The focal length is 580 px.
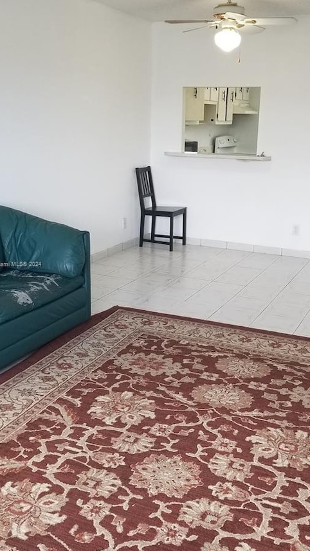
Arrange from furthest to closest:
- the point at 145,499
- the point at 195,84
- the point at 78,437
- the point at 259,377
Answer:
the point at 195,84, the point at 259,377, the point at 78,437, the point at 145,499

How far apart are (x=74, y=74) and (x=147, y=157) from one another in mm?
1865

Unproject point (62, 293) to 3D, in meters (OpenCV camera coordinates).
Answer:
(-0.62, 0.12, 3.92)

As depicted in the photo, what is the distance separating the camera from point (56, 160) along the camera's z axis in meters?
5.34

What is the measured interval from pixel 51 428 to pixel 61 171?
3118mm

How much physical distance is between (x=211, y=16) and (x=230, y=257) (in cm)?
254

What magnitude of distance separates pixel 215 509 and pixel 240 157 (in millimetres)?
4865

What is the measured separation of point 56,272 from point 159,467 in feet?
6.16

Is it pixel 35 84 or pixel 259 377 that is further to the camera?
pixel 35 84

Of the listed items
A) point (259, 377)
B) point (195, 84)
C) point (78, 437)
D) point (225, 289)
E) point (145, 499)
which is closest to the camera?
point (145, 499)

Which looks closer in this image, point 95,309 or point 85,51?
point 95,309

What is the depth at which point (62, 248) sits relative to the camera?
4100mm

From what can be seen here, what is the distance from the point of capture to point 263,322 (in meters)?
4.38

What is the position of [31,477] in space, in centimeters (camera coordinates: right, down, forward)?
(-52, 85, 247)

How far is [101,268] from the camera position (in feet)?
19.3

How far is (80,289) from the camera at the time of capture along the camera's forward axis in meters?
4.15

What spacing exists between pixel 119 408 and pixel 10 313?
0.88 meters

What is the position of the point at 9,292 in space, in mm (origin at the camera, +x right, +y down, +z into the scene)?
(-883, 103, 3554)

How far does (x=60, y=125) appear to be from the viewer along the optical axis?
17.5 feet

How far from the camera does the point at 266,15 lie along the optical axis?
5.84 meters

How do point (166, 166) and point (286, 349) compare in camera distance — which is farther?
point (166, 166)

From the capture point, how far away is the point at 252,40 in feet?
20.7

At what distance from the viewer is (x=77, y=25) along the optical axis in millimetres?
5378
